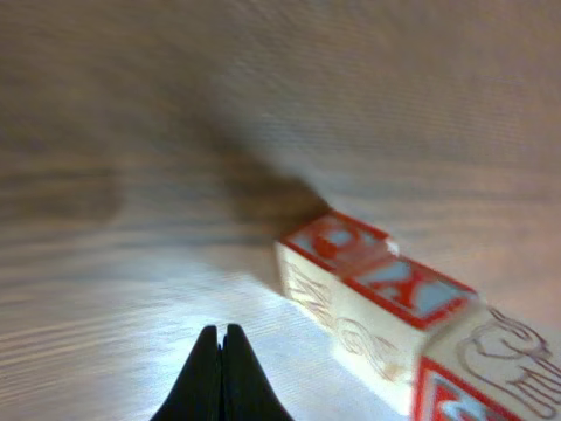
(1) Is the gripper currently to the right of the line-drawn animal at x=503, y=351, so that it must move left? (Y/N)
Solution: N
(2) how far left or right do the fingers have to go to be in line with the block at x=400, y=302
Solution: Right: 49 millimetres
